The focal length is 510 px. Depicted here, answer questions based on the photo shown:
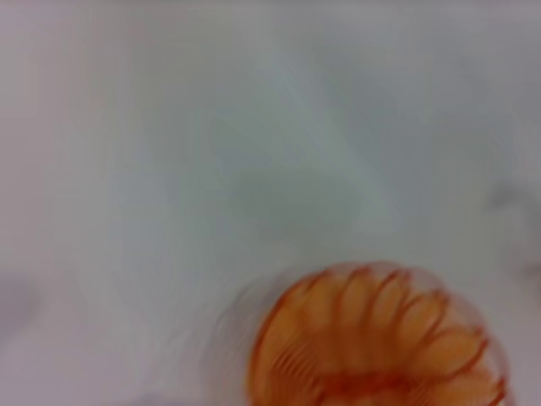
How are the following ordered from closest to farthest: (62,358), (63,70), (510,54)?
(62,358)
(63,70)
(510,54)

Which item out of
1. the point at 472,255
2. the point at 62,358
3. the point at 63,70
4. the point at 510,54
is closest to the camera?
the point at 62,358

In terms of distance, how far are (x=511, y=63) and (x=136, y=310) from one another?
531 mm

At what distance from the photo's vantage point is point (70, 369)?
0.265 metres

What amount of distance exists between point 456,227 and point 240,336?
0.228 m

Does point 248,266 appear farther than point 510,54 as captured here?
No

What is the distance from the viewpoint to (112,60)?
358mm

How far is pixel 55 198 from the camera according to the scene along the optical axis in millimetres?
300

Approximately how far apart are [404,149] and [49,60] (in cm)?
29.3

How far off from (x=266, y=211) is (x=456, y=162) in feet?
0.712

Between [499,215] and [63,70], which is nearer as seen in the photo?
[63,70]

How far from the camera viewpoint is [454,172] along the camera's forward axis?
47.4 cm

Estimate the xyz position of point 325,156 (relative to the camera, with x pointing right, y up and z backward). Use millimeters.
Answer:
(49, 39, -412)

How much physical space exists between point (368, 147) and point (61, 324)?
0.280m

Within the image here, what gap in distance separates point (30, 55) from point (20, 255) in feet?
0.442

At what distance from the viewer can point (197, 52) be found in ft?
1.309

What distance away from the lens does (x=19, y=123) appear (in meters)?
0.310

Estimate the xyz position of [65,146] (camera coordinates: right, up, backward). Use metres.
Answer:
(-0.121, 0.036, -0.316)

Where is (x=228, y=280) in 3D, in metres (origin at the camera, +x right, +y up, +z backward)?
(-0.023, -0.048, -0.327)

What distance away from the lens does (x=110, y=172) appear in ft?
1.057

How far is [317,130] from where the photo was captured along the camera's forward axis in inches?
16.54

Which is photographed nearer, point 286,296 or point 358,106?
point 286,296

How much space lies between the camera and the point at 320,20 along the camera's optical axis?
0.486 meters
